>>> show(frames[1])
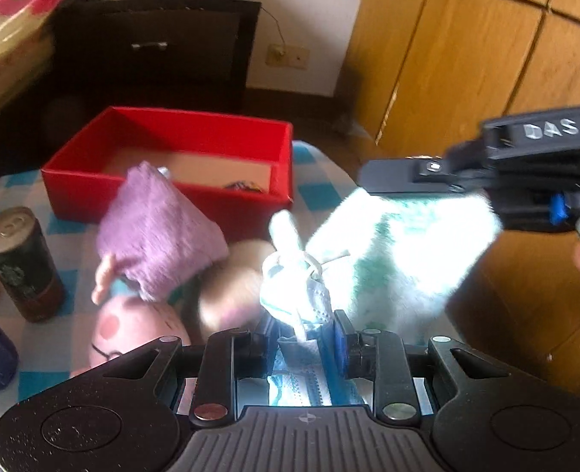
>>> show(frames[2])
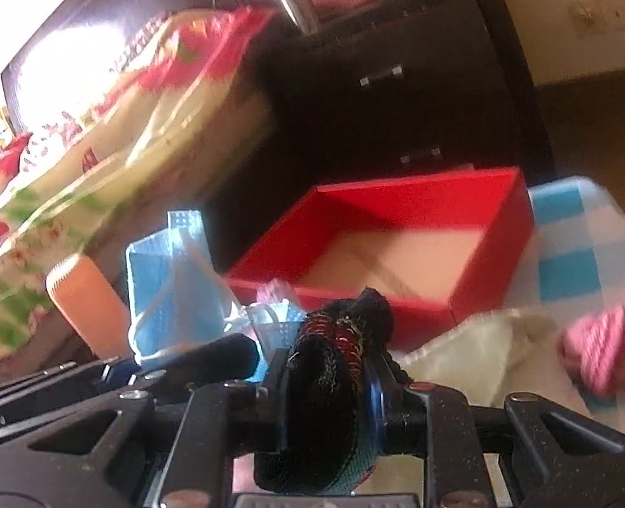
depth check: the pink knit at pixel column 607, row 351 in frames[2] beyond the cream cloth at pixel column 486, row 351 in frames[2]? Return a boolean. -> False
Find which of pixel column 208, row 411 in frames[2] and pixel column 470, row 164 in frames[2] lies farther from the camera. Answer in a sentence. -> Pixel column 470, row 164 in frames[2] sits farther back.
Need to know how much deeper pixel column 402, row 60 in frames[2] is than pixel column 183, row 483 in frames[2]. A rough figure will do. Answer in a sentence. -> It's 76 centimeters deeper.
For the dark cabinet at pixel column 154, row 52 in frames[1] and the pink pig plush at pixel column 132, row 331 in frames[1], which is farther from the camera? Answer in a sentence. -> That's the dark cabinet.
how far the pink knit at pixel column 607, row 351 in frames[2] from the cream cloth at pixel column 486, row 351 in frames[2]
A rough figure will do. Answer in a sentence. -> I'd say 8 centimeters.
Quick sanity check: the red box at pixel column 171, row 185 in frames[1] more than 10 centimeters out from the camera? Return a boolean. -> True
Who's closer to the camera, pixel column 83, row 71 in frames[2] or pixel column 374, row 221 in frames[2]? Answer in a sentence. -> Pixel column 374, row 221 in frames[2] sits closer.
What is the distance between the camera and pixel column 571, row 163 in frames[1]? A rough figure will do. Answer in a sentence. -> I'd estimate 8 centimeters.
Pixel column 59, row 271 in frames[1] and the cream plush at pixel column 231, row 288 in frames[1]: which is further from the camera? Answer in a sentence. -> Pixel column 59, row 271 in frames[1] is more distant.
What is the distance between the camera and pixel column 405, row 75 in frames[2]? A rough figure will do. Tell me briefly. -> 84 centimeters, roughly.
